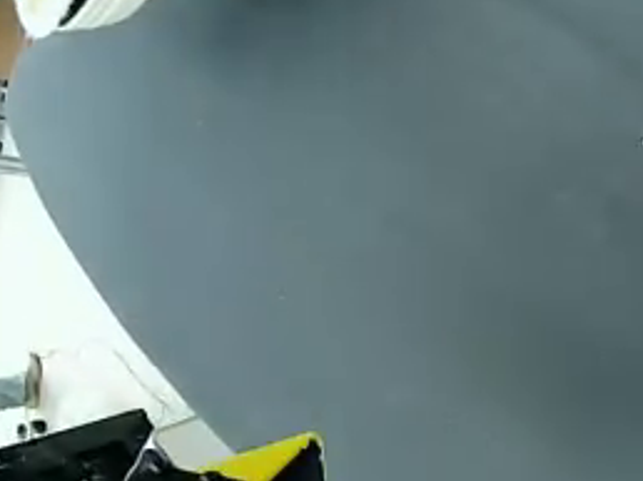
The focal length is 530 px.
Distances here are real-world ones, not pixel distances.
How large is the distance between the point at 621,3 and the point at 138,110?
1.213 feet

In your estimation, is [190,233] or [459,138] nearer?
[459,138]

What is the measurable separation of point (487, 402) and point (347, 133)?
0.174 meters

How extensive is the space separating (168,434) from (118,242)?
2.720ft

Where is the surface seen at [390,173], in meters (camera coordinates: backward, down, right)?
(-0.295, -0.038, 0.038)

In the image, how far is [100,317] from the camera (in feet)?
5.657

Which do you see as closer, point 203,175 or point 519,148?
point 519,148

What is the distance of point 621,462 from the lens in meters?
0.221

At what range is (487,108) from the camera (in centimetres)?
26.6

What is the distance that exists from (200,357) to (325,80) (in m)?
0.207

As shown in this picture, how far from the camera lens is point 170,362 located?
387 millimetres

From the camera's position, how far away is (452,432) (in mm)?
271

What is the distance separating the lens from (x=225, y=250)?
357mm

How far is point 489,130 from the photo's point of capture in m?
0.265

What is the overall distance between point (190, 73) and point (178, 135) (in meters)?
0.048

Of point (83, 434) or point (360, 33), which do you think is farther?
point (83, 434)

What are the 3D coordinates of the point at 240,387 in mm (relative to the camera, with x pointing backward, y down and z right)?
(-349, 98, -60)

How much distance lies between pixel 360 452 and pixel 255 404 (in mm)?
81

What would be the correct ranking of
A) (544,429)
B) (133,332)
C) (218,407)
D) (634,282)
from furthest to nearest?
(133,332) > (218,407) > (544,429) > (634,282)

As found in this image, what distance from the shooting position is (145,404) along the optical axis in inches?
61.78

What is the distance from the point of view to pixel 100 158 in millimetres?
446

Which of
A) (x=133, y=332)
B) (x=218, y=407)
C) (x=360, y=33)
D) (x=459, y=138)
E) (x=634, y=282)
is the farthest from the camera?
(x=133, y=332)

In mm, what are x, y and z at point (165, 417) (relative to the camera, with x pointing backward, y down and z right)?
(-1511, 521, -510)
